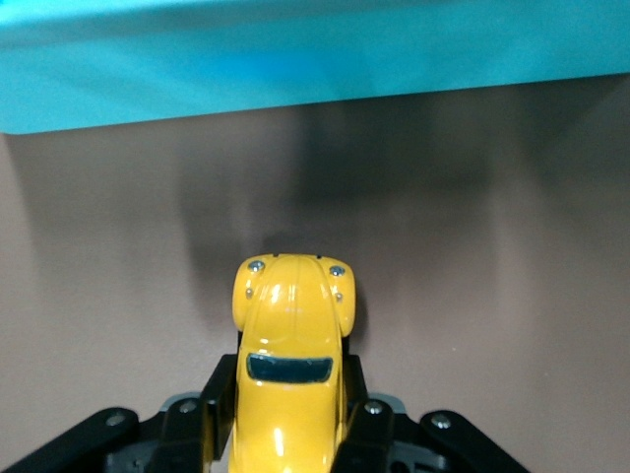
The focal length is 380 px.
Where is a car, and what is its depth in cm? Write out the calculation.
Location: (293, 301)
Edges: (238, 362), (344, 365)
Span in pixels = sqrt((344 - 238)^2 + (365 - 362)^2) = 106 px
Actual span ≈ 3.9 cm
Distance from the camera = focal length * actual span / span in pixels = 380 * 3.9 / 106 = 14.0 cm
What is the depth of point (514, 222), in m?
0.169
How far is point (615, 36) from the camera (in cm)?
13.4
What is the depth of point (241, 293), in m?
0.152
